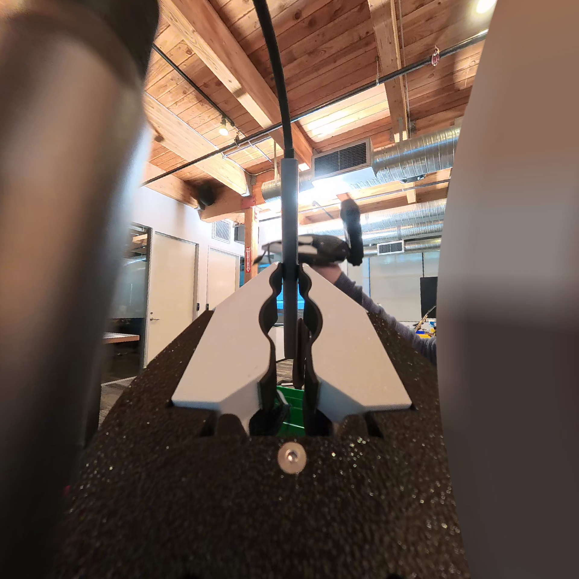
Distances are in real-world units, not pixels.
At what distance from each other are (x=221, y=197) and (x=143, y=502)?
514.9cm

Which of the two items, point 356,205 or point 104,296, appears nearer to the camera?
point 104,296

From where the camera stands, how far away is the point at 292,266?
0.447 feet

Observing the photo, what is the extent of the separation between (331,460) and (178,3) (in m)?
2.65

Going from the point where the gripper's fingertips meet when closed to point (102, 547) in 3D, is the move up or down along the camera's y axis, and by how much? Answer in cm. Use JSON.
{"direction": "down", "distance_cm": 5.7}

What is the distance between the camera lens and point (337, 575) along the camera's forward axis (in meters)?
0.04

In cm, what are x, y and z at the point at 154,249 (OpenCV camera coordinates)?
(-229.8, -67.7, 414.7)

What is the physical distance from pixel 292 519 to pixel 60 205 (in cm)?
6.9

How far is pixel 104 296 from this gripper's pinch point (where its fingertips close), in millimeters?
109

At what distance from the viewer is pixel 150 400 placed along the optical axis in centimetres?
6.4

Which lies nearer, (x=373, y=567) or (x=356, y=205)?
(x=373, y=567)

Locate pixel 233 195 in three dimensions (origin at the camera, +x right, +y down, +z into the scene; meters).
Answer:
(-1.053, -1.765, 4.550)

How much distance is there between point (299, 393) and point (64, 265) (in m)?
0.75

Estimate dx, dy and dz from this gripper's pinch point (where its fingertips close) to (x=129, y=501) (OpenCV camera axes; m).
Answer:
(-0.029, 0.054, -0.108)

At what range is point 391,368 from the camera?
73mm

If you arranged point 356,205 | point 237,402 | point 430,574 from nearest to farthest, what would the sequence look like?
point 430,574 → point 237,402 → point 356,205

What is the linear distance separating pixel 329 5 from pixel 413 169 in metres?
1.56

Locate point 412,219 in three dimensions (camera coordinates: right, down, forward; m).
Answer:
(2.395, -1.348, 4.712)

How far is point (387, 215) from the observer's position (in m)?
4.81

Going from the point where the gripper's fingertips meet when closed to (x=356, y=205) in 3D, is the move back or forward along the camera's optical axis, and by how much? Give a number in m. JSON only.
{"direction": "forward", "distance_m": 0.254}

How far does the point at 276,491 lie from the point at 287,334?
0.339ft

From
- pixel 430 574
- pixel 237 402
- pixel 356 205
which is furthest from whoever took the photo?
pixel 356 205

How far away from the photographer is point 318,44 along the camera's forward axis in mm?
2189

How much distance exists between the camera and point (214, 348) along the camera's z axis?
0.259ft

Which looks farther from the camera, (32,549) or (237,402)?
(237,402)

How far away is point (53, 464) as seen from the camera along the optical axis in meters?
0.04

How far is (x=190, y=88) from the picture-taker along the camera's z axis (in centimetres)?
263.1
